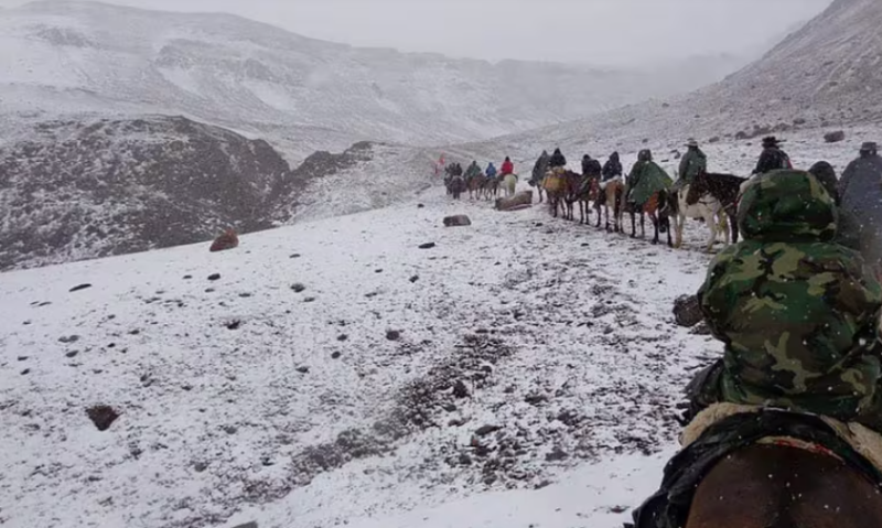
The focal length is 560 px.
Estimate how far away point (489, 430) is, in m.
7.69
